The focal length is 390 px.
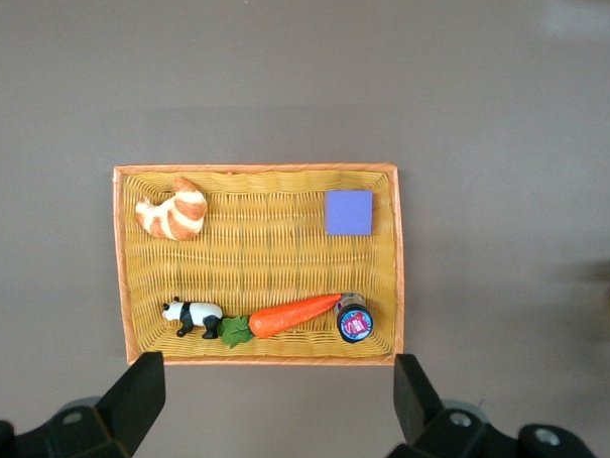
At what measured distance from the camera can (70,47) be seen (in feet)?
1.925

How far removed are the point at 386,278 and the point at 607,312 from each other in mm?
368

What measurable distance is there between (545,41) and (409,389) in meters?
0.660

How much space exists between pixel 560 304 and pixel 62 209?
794mm

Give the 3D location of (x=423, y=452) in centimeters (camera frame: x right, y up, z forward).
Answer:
(2.6, -4.9, 8.6)

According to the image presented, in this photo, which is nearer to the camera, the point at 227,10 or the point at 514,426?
the point at 227,10

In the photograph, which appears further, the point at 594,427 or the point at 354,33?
the point at 594,427

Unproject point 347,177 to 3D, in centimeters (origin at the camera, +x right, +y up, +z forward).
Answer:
(6.0, 7.4, 55.4)

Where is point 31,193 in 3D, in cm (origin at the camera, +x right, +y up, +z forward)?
(-42.5, 5.6, 60.0)

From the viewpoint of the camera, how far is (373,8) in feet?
1.917

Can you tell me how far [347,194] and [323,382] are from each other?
30.5cm

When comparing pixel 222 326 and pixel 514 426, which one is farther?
pixel 514 426

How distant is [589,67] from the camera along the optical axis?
59.0 cm

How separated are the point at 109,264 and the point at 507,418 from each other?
67.9cm

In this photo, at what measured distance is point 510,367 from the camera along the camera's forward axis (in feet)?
2.028

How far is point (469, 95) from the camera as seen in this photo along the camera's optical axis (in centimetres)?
59.2

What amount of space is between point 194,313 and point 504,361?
49.2cm

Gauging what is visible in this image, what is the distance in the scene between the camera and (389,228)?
0.550 m

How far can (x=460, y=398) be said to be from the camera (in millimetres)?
621

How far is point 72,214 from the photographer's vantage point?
1.976 ft

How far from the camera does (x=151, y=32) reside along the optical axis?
0.586 m
